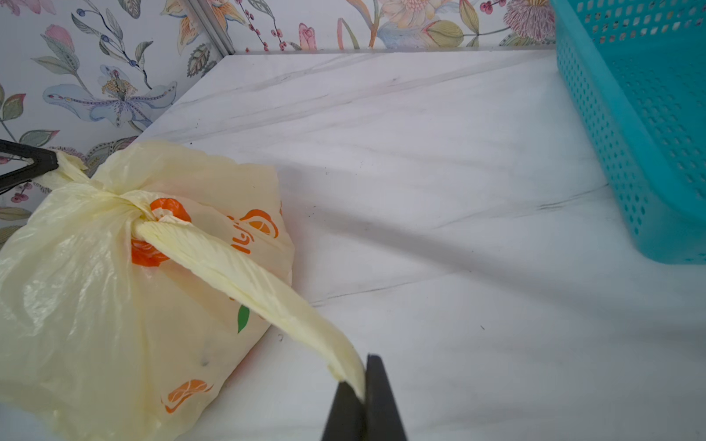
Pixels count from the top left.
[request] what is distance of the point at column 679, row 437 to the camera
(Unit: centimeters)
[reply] 17.8 cm.
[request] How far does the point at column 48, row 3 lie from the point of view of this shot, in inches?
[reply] 20.5 in.
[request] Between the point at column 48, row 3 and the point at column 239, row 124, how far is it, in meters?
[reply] 0.389 m.
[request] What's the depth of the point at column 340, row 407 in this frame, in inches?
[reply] 2.9 in.
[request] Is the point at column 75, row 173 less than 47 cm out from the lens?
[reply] Yes.
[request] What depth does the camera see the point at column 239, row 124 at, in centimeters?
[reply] 53.0 cm.
